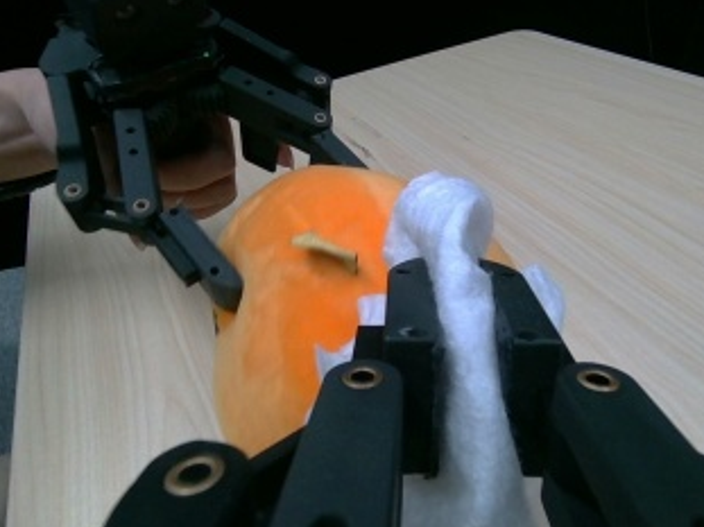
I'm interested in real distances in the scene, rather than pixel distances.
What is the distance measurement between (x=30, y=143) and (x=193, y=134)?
11.0 centimetres

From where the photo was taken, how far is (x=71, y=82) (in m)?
0.199

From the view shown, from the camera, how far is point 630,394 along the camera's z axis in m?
0.059

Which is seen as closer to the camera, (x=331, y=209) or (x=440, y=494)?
(x=440, y=494)

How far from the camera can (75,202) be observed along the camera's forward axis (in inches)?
6.87

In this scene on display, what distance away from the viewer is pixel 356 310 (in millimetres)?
113

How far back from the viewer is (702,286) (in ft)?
0.805

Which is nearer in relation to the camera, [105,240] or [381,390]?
[381,390]

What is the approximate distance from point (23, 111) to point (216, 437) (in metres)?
0.195

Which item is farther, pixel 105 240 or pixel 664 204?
pixel 105 240

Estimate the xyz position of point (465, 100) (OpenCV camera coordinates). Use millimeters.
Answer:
(114, -164, 484)

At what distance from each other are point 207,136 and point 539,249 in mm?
196

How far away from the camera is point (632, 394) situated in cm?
5.9

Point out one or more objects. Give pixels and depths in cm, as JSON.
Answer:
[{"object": "white wipe", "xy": [456, 272], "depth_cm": 9.0}]

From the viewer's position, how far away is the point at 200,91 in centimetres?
21.1

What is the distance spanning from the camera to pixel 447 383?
80 millimetres

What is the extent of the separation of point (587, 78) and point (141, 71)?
1.483 feet

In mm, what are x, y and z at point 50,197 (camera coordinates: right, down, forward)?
(-254, -56, 444)
